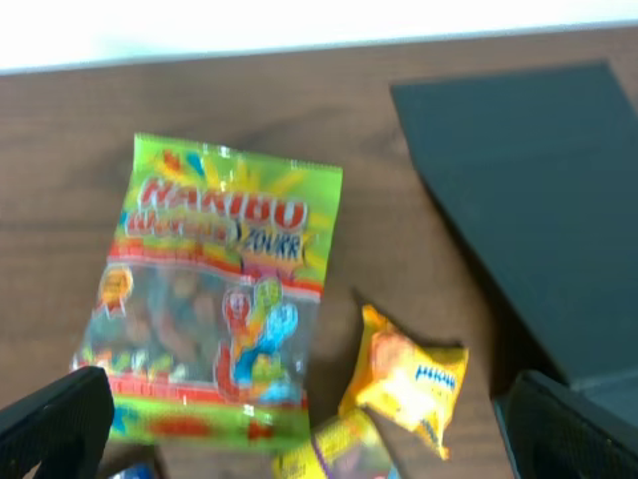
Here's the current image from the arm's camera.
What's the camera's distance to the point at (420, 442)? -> Roughly 0.254m.
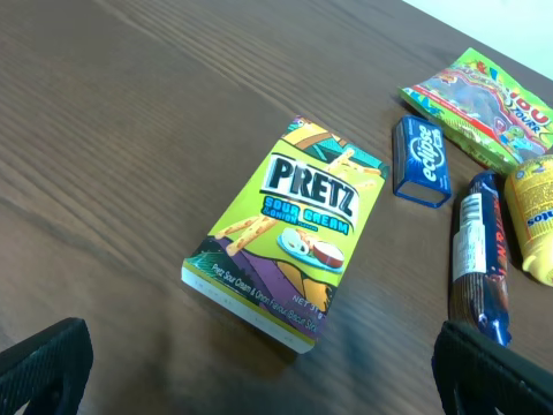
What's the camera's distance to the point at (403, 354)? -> Roughly 0.223m.
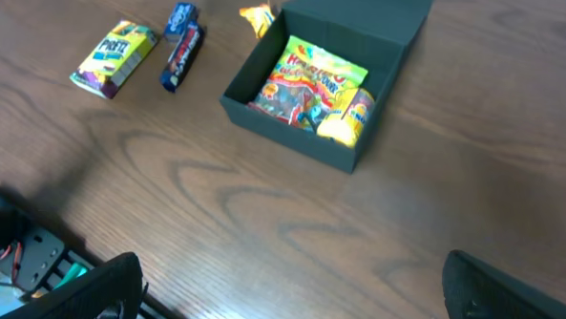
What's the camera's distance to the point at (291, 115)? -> Roughly 0.449m.
